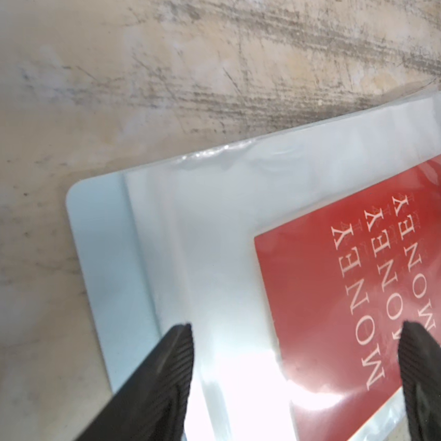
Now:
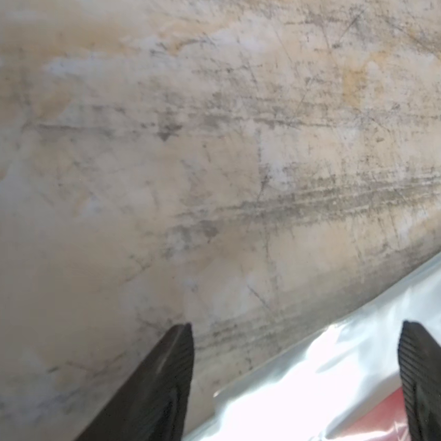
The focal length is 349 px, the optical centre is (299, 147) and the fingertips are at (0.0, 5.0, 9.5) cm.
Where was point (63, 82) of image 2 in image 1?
out of view
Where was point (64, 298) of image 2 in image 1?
[76, 18]
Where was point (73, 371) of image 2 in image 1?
[82, 75]
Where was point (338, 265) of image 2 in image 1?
[299, 83]
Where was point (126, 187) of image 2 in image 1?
out of view
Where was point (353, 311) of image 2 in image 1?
[310, 123]
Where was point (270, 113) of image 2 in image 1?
out of view
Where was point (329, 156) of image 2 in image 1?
out of view
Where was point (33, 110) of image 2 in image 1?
out of view
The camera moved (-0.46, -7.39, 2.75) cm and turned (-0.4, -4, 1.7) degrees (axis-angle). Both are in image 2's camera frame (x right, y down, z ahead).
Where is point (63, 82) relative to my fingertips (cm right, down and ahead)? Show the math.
In image 1: out of view, so can't triangulate
Depth by eye ≈ 9.5 cm
Right of the camera = (x - centre x) * depth / focal length = (63 - 299) * 9.5 / 349 = -6.4 cm
Down from the camera = (y - centre y) * depth / focal length = (82 - 147) * 9.5 / 349 = -1.8 cm
Offset = (right, down, depth) - fingertips = (-6.4, -1.8, 9.5) - (0.0, 5.0, 9.5) = (-6.4, -6.8, 0.0) cm
Between the fingers? no
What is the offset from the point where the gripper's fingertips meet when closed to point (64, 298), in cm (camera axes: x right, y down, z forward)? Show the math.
In image 1: (76, 18)
Lens distortion: small
With the camera's turn undone = (76, 18) rotated by (0.4, 4, -1.7) degrees = (105, 27)
Shift in y = 27 - 298 = -271 px
Pixels from centre = 27 - 147 = -120 px
Depth = (focal length * move down - pixels from centre * move ahead) / shift = (349 * (-7.39) - (-120) * 2.75) / (-271) = (-2579.11 - (-330)) / (-271) = -2249.11 / (-271) = 8.3 cm
Right of the camera ≈ -5.6 cm
Down from the camera ≈ 3.4 cm
Offset = (right, down, depth) - fingertips = (-5.6, 3.4, 8.3) - (0.0, 5.0, 9.5) = (-5.6, -1.6, -1.2) cm
Between the fingers? no
